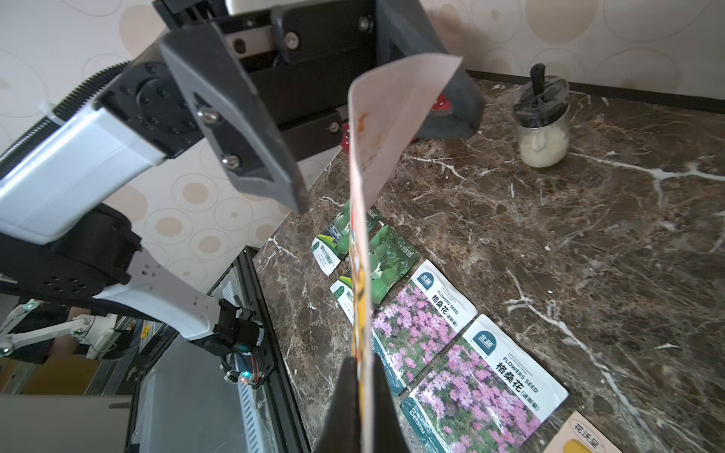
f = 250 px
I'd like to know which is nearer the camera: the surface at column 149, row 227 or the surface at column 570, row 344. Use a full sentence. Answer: Comparing the surface at column 149, row 227 and the surface at column 570, row 344, the smaller distance from the camera belongs to the surface at column 570, row 344.
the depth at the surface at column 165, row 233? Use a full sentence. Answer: From the lens, the surface at column 165, row 233 is about 68.5 cm away.
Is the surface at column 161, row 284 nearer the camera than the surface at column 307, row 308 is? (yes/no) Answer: yes
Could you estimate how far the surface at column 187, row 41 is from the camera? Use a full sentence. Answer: Measured from the camera, the surface at column 187, row 41 is 9.4 cm away.
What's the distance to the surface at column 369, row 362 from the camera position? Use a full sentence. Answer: The distance between the camera and the surface at column 369, row 362 comes out to 7.4 cm.
